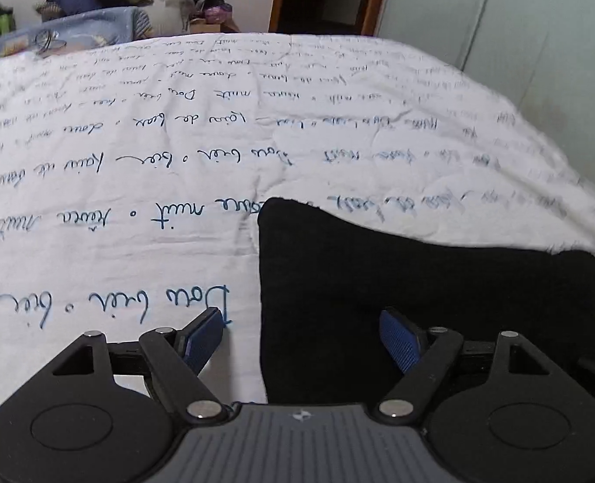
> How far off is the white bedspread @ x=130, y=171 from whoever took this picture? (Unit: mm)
228
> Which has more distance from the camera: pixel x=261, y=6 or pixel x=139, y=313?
pixel x=261, y=6
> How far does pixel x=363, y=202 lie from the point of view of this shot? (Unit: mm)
242
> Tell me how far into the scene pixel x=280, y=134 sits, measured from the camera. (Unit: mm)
295
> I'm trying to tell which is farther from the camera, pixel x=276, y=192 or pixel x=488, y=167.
pixel x=488, y=167
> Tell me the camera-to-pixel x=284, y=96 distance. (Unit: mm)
360
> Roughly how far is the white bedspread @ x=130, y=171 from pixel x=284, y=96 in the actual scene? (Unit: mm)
211
